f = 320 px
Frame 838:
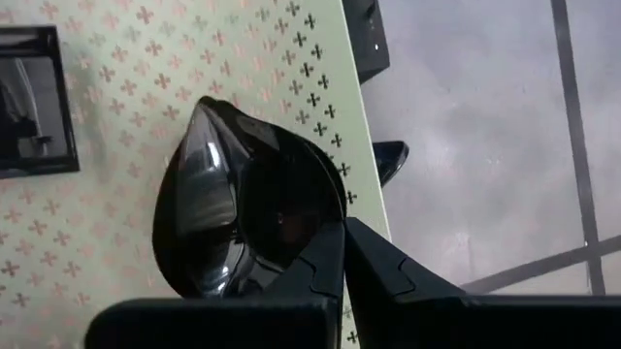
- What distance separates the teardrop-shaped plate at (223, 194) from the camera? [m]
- approximately 0.14 meters
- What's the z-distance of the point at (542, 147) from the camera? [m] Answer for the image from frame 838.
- approximately 1.39 meters
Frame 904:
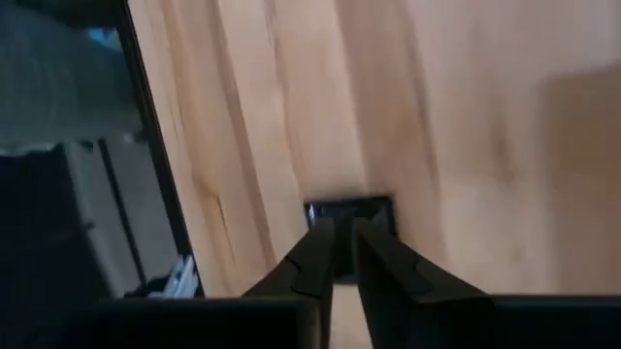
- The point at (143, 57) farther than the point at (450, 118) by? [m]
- approximately 0.09 meters
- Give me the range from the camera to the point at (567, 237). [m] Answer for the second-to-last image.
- approximately 1.45 meters
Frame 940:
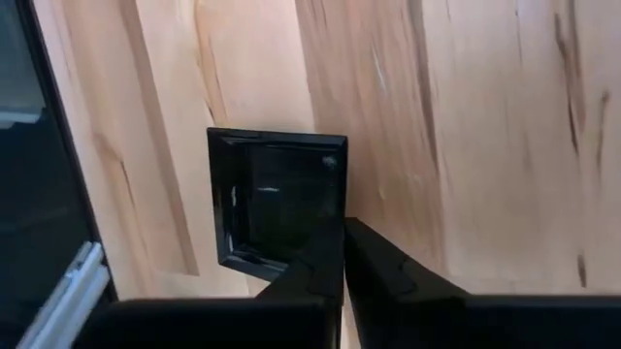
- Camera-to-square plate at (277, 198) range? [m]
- approximately 0.13 meters
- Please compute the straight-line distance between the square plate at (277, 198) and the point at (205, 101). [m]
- approximately 0.06 meters
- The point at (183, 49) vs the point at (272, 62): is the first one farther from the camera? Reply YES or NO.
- YES
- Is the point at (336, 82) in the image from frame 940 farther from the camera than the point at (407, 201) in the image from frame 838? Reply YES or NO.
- NO
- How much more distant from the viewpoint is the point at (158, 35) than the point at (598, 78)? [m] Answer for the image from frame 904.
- approximately 0.11 meters
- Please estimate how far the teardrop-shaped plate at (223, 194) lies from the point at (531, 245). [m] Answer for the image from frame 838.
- approximately 1.66 meters
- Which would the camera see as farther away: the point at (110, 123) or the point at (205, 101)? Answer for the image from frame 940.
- the point at (110, 123)
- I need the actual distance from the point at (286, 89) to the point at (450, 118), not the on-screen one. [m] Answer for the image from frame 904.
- approximately 0.11 meters
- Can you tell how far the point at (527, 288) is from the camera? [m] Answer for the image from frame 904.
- approximately 0.18 meters
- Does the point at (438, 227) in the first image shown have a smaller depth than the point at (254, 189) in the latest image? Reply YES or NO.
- NO
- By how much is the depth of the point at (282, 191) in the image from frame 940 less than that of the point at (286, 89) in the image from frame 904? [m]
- 0.09 meters
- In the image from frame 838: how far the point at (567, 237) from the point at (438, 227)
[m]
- approximately 0.67 meters
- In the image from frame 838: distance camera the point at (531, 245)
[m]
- approximately 1.41 meters
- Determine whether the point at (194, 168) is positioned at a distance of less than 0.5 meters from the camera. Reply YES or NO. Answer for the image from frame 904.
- YES
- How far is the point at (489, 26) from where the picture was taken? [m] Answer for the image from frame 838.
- approximately 1.31 meters
